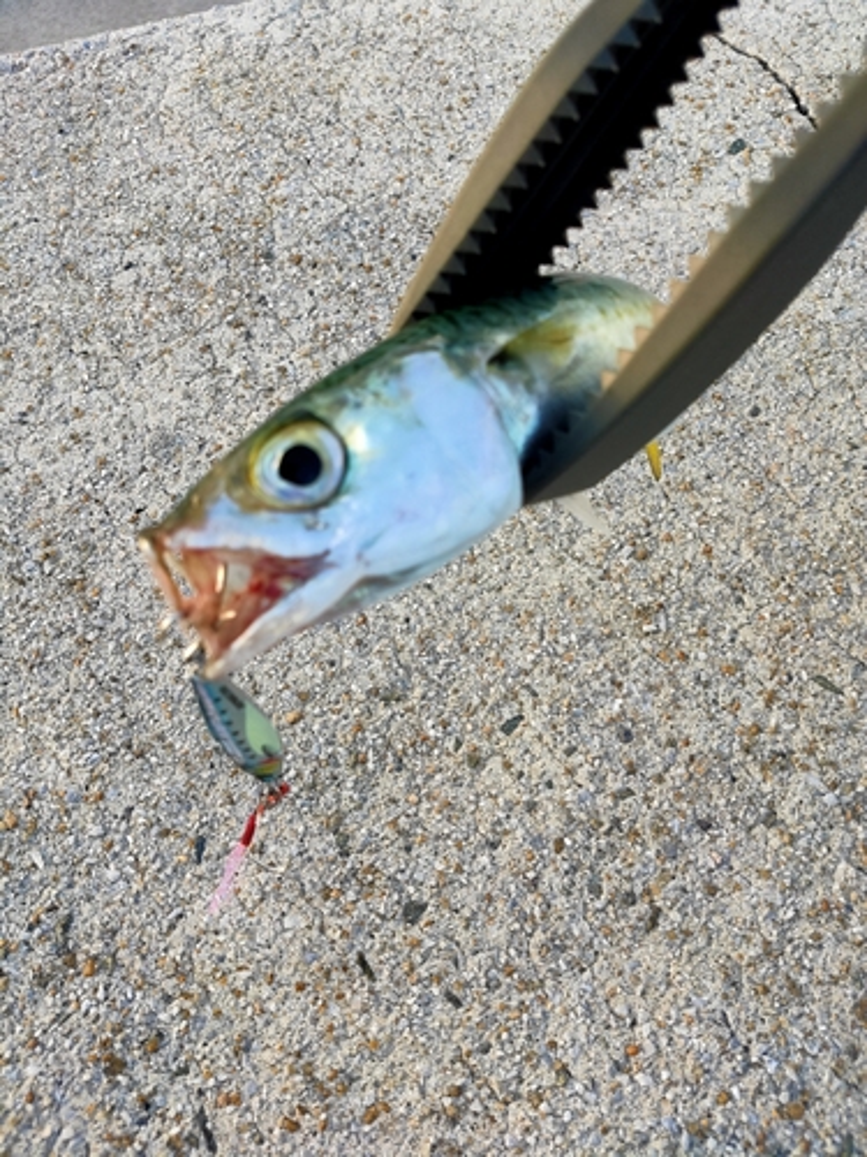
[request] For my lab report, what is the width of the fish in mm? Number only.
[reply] 36
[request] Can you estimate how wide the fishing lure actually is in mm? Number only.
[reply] 10
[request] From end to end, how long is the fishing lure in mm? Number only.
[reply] 43
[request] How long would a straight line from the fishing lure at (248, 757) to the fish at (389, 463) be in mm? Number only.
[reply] 74
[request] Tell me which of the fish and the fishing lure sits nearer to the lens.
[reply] fish
